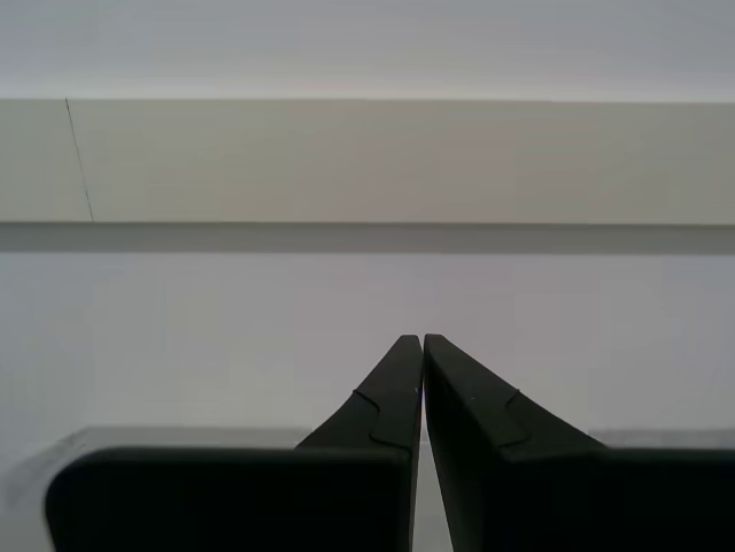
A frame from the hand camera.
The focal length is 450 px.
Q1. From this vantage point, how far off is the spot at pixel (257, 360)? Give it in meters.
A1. 0.537 meters

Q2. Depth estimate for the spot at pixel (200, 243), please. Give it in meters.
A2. 0.498 meters

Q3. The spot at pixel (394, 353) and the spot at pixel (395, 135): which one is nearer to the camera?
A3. The spot at pixel (394, 353)

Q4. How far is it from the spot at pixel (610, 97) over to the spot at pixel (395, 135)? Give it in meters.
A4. 0.204 meters

